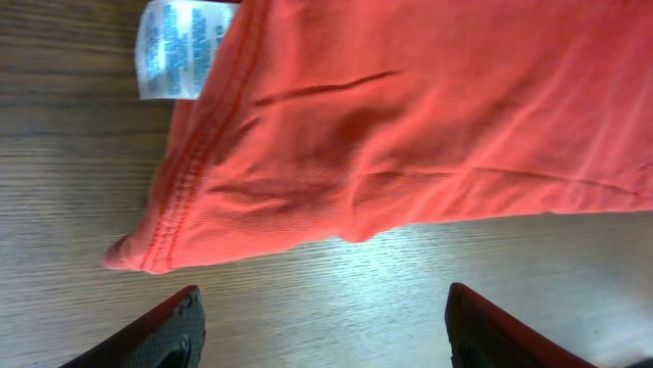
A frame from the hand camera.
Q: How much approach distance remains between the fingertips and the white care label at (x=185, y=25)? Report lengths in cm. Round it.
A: 5 centimetres
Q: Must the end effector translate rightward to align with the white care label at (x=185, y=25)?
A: no
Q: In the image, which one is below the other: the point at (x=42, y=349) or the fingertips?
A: the point at (x=42, y=349)
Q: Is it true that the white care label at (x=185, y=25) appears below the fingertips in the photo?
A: no
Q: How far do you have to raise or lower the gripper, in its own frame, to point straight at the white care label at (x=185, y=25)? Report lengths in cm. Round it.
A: up 7 centimetres
